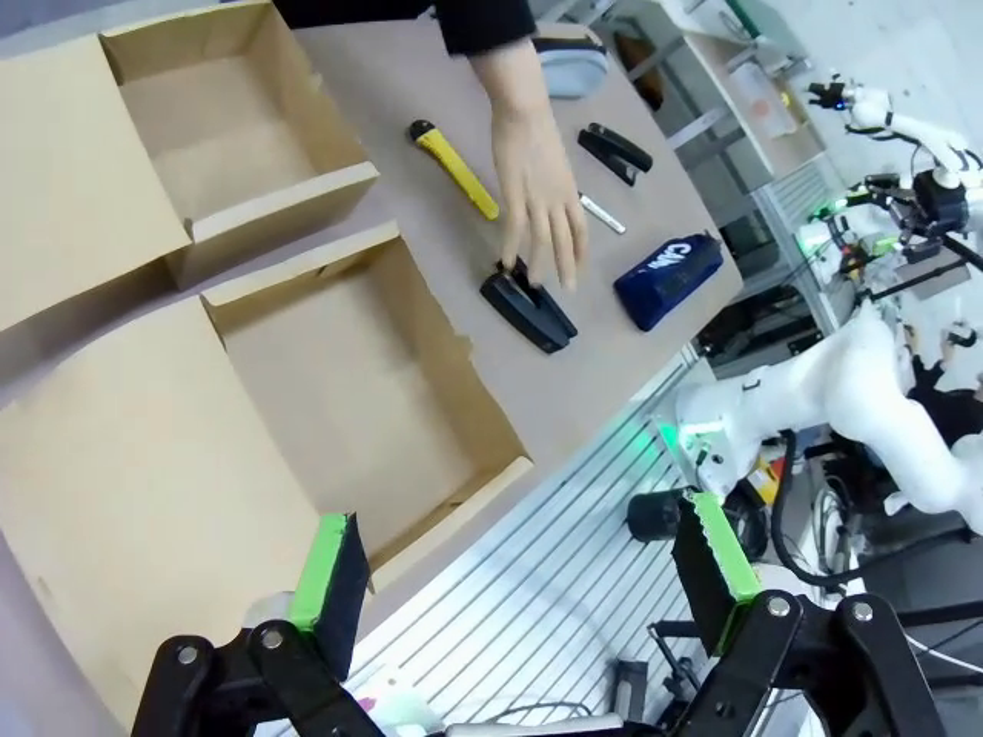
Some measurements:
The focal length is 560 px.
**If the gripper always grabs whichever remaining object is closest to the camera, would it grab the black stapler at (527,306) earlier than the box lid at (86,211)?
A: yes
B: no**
B

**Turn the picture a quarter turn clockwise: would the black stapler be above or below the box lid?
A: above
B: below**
B

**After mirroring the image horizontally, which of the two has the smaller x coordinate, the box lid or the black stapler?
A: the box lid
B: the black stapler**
B

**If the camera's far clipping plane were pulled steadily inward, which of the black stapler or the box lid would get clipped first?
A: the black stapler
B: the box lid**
A

